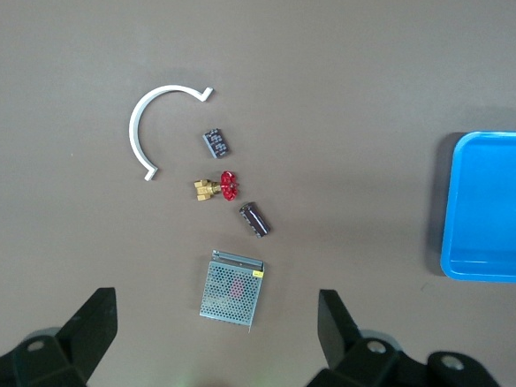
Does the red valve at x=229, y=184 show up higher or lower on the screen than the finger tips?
higher
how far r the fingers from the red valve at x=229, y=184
424 millimeters
